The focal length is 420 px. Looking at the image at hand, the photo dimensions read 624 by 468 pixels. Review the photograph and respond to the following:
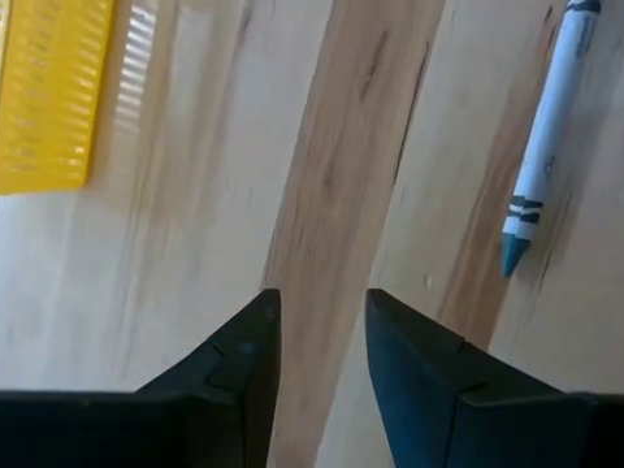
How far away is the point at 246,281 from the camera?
179 mm

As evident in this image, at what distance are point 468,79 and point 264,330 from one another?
11.2cm

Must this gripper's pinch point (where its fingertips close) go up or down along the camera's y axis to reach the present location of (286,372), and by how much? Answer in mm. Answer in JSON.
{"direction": "down", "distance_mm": 36}

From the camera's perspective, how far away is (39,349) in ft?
0.808

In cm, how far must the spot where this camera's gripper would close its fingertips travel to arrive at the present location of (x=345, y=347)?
5.4

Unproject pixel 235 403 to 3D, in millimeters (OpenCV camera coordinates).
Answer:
(-9, 20, 50)

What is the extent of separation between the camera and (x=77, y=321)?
0.230m

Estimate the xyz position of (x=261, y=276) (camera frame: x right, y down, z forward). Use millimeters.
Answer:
(-21, 18, 176)

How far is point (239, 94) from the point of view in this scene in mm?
184

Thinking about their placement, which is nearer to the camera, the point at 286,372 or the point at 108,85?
the point at 286,372

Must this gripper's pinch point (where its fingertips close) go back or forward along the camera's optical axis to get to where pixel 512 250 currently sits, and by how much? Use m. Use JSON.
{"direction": "forward", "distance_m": 0.018}

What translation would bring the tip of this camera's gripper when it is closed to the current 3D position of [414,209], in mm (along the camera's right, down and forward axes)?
(31, -28, 39)

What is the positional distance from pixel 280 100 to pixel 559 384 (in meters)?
0.140

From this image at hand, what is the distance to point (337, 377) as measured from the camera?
15.9 centimetres

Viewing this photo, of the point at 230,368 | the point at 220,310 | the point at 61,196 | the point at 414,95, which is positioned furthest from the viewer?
the point at 61,196

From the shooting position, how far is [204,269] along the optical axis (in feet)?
0.622

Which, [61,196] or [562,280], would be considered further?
[61,196]

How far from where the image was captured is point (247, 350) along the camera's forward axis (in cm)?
6.9

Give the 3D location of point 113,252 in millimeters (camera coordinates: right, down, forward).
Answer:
(-106, 10, 218)

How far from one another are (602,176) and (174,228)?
0.167 metres

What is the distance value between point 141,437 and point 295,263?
13.5 centimetres

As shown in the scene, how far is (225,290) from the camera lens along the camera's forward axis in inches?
7.24

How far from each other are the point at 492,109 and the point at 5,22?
0.196 metres

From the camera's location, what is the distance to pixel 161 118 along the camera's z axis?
0.206 metres

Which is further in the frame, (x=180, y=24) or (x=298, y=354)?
(x=180, y=24)

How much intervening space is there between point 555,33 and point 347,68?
68mm

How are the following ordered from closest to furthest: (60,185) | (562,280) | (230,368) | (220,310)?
1. (230,368)
2. (562,280)
3. (220,310)
4. (60,185)
